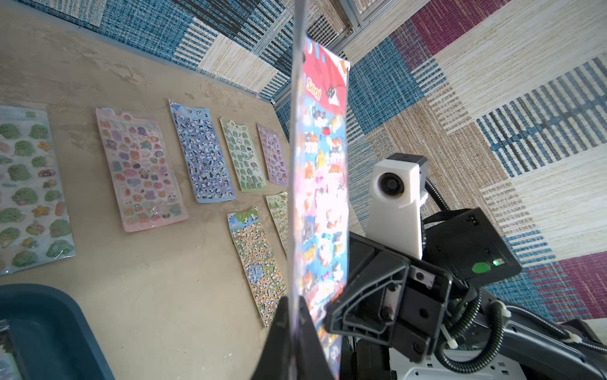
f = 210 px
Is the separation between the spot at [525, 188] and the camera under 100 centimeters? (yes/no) yes
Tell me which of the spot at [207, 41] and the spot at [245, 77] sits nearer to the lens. spot at [207, 41]
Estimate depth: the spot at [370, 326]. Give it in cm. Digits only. 15.2
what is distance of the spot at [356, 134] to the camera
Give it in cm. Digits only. 72.2
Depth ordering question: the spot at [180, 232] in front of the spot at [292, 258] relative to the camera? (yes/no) no
